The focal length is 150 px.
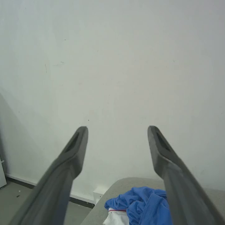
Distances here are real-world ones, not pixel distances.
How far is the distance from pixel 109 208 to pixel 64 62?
704 mm

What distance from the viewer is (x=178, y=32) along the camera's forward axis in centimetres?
55.2

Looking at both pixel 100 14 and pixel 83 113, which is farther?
pixel 83 113

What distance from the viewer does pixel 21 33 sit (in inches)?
36.66

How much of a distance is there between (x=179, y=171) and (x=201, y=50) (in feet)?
1.974

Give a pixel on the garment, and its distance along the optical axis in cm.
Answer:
[140,206], 34.2 cm

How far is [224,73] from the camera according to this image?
509 millimetres

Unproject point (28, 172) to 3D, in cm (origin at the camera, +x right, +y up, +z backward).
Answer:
(-64.3, -45.4, -121.8)

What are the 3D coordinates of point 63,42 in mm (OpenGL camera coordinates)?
(-254, 361, -802)

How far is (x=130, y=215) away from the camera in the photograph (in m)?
0.362

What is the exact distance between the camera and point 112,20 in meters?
0.659

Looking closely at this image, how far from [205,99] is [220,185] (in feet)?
1.162

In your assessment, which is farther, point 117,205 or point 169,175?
point 117,205

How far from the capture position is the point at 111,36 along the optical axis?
2.221 ft

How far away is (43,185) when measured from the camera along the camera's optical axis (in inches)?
2.56

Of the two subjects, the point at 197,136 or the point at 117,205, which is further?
the point at 197,136

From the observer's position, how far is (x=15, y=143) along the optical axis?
3.984ft

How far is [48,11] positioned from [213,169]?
1.079 meters
